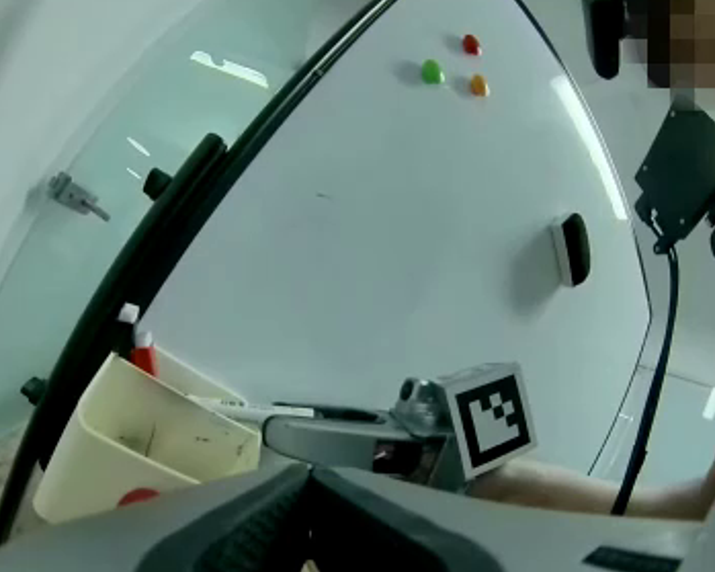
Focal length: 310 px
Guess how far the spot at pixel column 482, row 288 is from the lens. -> 37.7 centimetres
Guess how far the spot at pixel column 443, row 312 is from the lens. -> 34.9 centimetres
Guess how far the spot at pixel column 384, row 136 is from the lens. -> 29.6 centimetres
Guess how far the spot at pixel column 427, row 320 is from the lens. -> 33.9 centimetres
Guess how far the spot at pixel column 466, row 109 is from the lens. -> 34.8 centimetres
